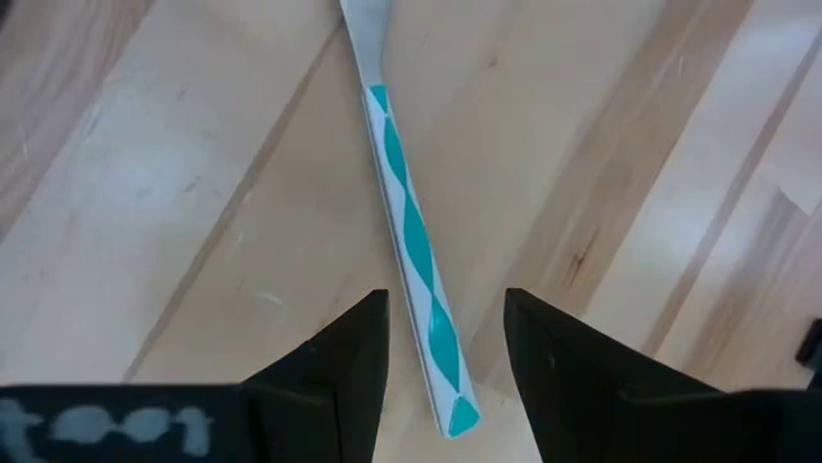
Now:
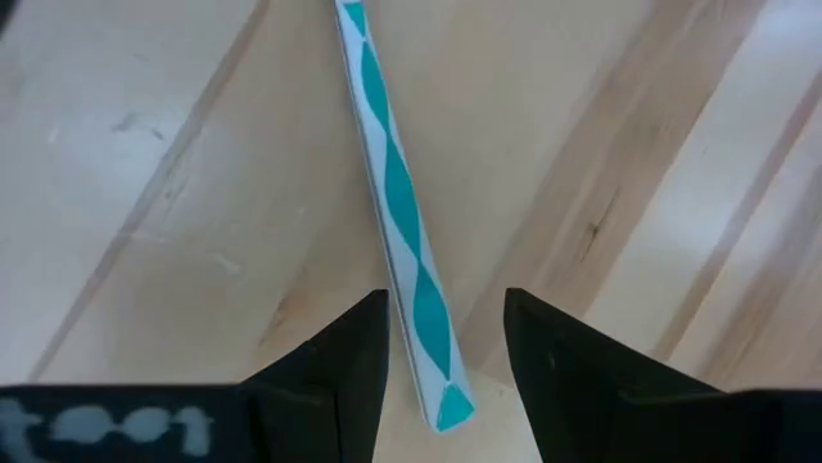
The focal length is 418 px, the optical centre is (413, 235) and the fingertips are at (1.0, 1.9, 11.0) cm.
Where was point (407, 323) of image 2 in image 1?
[423, 345]
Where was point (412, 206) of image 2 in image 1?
[426, 245]
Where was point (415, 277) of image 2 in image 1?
[429, 306]
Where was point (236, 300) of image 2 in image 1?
[280, 330]
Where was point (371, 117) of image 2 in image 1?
[392, 176]
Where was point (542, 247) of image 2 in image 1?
[535, 277]
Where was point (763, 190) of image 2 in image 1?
[727, 217]
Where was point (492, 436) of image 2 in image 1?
[496, 441]
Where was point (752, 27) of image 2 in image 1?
[713, 77]
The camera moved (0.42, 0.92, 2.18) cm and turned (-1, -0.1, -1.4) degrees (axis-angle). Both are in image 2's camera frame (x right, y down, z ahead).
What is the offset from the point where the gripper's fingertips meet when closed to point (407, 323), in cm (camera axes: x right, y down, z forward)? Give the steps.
In image 1: (423, 345)
Lens distortion: small
With the camera's turn undone = (423, 345) rotated by (1, 0.1, 1.4) degrees = (421, 337)
Parallax in x = 421 − 407 = 14 px
Pixels from centre = 421 − 413 = 8 px
Depth = (focal length × move right − pixels from centre × move ahead) / parallax = (418 × 0.42 − 8 × 2.18) / 14 = (175.56 − 17.44) / 14 = 158.12 / 14 = 11.3 cm
Right of the camera = (x − centre x) × depth / focal length = (407 − 413) × 11.3 / 418 = -0.2 cm
Down from the camera = (y − centre y) × depth / focal length = (323 − 235) × 11.3 / 418 = 2.4 cm
Offset = (right, down, depth) − fingertips = (-0.2, 2.4, 11.3) − (1.0, 1.9, 11.0) = (-1.2, 0.5, 0.3) cm
Is that point where the fingertips would close? yes
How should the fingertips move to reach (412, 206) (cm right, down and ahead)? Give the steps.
In image 1: (426, 245)
Lens distortion: small
With the camera's turn undone = (426, 245) rotated by (1, 0.1, 1.4) degrees = (427, 238)
Parallax in y = 238 − 206 = 32 px
Pixels from centre = 238 − 235 = 3 px
Depth = (focal length × move down − pixels from centre × move ahead) / parallax = (418 × 0.92 − 3 × 2.18) / 32 = (384.56 − 6.54) / 32 = 378.02 / 32 = 11.8 cm
Right of the camera = (x − centre x) × depth / focal length = (412 − 413) × 11.8 / 418 = 0.0 cm
Down from the camera = (y − centre y) × depth / focal length = (206 − 235) × 11.8 / 418 = -0.8 cm
Offset = (right, down, depth) − fingertips = (0.0, -0.8, 11.8) − (1.0, 1.9, 11.0) = (-1.0, -2.7, 0.8) cm
Is that point where the fingertips would close? no
